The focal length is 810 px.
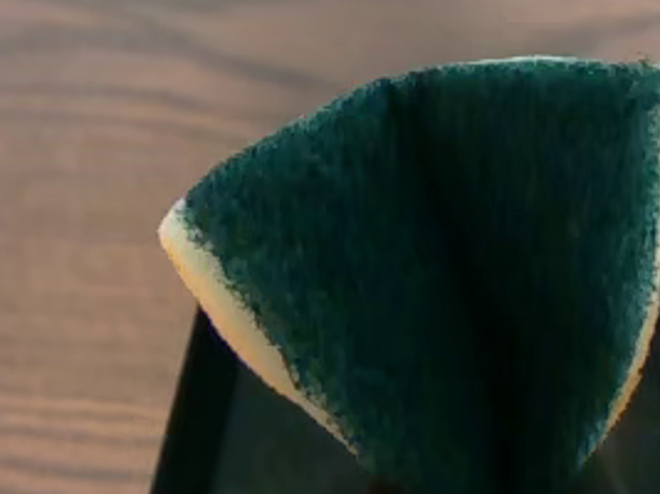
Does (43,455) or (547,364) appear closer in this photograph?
(547,364)

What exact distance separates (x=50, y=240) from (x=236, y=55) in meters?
0.112

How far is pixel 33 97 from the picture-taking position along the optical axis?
1.247ft

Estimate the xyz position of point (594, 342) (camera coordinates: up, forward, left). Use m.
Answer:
(-0.009, 0.076, -0.026)

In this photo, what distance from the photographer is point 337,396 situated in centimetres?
7.9

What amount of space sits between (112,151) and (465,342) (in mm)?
308

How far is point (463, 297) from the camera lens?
82mm

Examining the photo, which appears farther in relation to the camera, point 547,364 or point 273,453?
point 273,453

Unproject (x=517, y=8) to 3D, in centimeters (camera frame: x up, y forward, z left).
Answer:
(11.6, 37.6, -9.1)

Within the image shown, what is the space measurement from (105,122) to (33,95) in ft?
0.117

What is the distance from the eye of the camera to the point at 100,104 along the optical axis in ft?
1.234

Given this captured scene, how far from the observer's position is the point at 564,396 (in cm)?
7.6

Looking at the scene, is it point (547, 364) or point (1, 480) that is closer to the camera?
point (547, 364)

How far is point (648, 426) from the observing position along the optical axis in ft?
0.974

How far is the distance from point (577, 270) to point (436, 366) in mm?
17

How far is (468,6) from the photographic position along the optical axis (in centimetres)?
37.9

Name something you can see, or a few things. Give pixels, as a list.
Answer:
- folded green sponge (438, 267)

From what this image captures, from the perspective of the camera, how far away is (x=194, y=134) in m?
0.366
